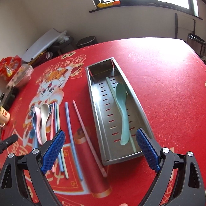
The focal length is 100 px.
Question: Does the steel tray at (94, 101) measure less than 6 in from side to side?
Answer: yep

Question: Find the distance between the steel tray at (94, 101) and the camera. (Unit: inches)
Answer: Close to 8.9 in.

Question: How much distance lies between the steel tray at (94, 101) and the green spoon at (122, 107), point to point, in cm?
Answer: About 6.5 cm, straight-line.

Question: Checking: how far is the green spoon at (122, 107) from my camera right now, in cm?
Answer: That's 21.2 cm.

